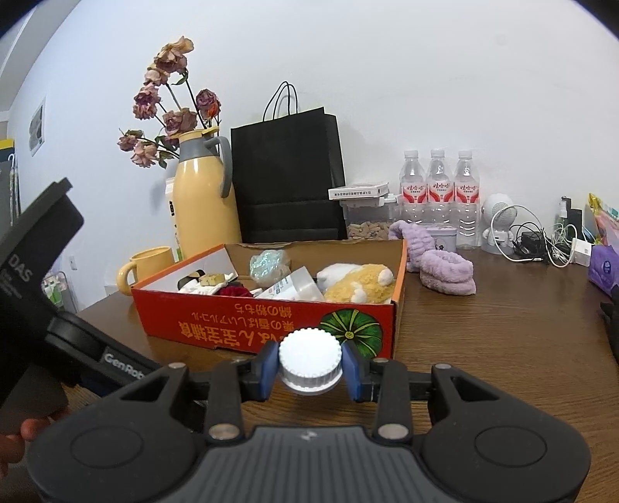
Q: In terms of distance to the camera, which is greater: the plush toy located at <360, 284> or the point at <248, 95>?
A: The point at <248, 95>.
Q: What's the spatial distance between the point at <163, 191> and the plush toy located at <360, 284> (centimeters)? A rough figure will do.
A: 87 centimeters.
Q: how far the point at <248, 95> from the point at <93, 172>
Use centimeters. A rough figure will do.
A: 91 centimeters.
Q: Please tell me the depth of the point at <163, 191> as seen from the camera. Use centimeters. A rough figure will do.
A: 89 centimeters.
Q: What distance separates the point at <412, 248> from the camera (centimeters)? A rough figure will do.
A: 47 centimeters.
